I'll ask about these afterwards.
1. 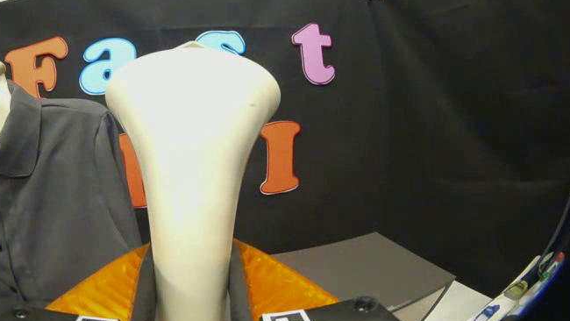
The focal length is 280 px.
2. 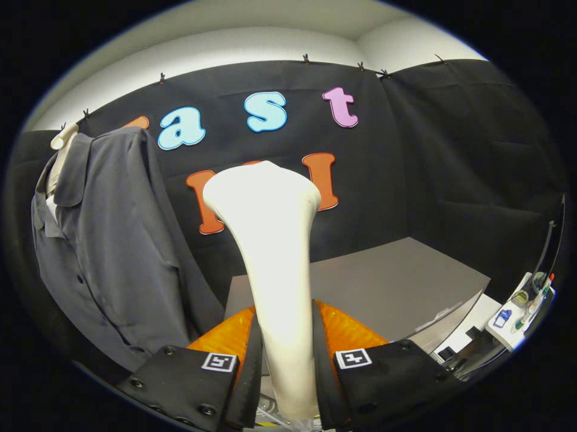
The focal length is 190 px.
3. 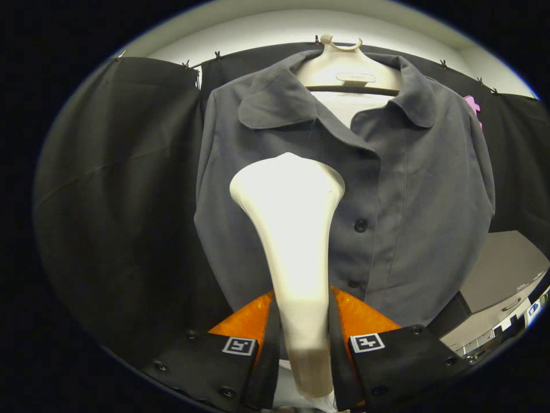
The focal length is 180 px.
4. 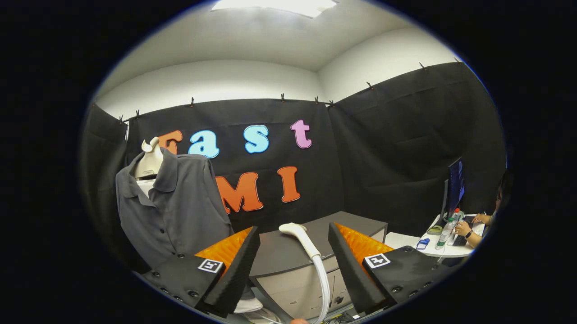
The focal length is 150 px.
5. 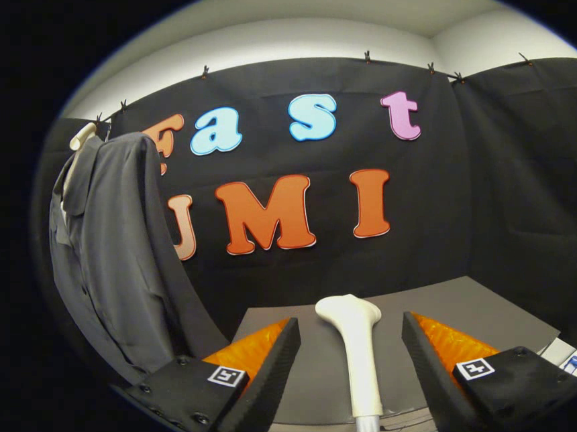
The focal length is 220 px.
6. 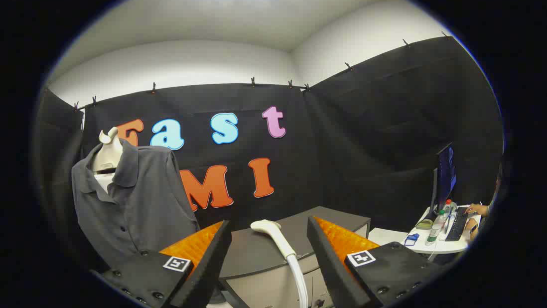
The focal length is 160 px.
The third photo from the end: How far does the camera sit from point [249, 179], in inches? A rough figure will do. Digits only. 40
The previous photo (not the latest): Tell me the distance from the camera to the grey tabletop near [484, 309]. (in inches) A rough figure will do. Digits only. 10
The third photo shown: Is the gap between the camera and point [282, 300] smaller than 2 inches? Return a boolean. False
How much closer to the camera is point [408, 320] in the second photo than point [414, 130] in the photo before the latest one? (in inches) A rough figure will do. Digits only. 24
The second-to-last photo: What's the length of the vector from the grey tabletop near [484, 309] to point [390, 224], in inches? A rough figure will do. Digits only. 26
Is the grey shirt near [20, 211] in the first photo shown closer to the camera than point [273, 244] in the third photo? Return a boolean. False
